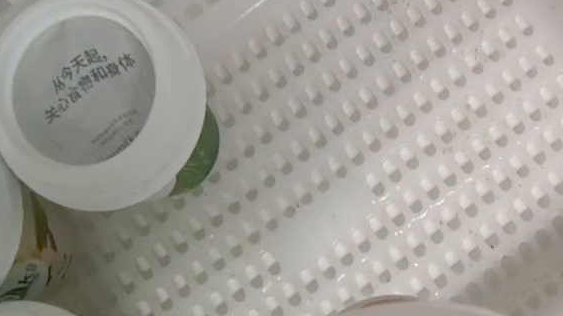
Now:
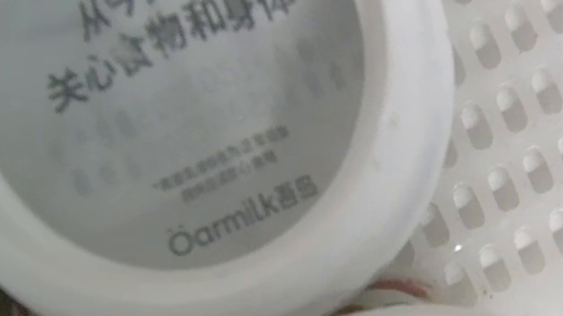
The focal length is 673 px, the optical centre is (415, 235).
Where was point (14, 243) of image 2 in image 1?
[35, 168]
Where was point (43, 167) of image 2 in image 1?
[43, 142]
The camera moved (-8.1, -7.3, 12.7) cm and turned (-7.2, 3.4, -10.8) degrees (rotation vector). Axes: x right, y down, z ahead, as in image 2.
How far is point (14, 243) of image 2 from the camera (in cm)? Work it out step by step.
Same point in image 1: (35, 168)
Lens distortion: small
With the camera's turn undone = (35, 168) rotated by (7.2, -3.4, 10.8) degrees = (-2, -2)
Disparity in y = -2 - 243 = -245 px
Pixels from centre = -2 - 235 = -237 px
Depth = (focal length × move down - pixels from centre × move ahead) / disparity = (673 × (-7.3) - (-237) × 12.7) / (-245) = (-4912.9 - (-3009.9)) / (-245) = -1903 / (-245) = 7.8 cm
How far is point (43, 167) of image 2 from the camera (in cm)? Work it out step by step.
Same point in image 1: (43, 142)
Lens distortion: small
With the camera's turn undone = (43, 142) rotated by (7.2, -3.4, 10.8) degrees = (10, -28)
Disparity in y = -28 - 167 = -195 px
Pixels from centre = -28 - 235 = -263 px
Depth = (focal length × move down - pixels from centre × move ahead) / disparity = (673 × (-7.3) - (-263) × 12.7) / (-195) = (-4912.9 - (-3340.1)) / (-195) = -1572.8 / (-195) = 8.1 cm
